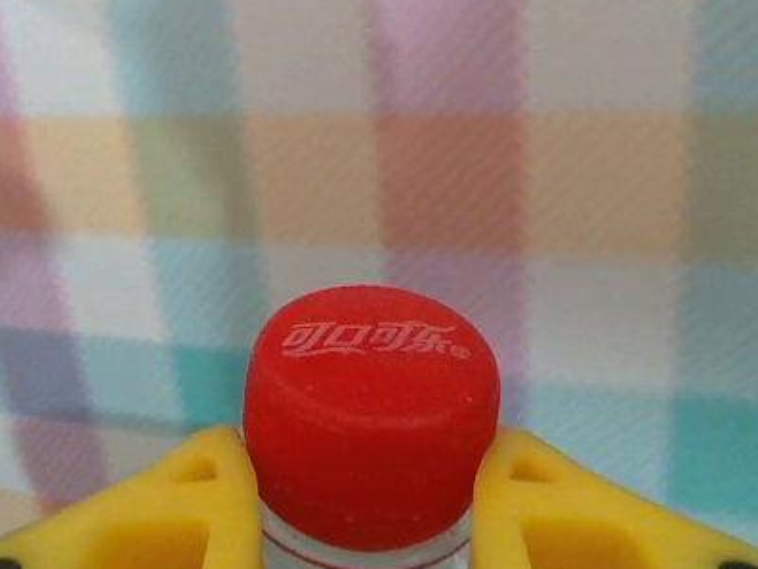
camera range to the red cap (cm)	8
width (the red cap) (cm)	3
